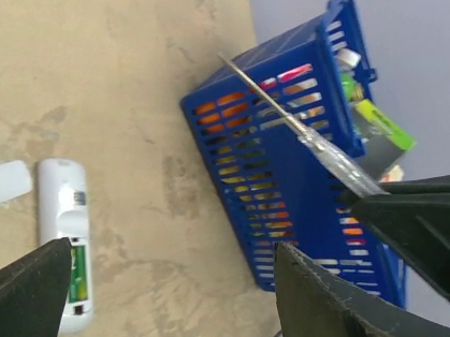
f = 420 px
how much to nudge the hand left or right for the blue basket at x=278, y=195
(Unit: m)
0.122 to the right

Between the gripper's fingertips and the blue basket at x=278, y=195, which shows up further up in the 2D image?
the blue basket at x=278, y=195

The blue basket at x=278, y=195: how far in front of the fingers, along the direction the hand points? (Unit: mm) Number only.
271

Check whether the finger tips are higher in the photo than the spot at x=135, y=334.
yes

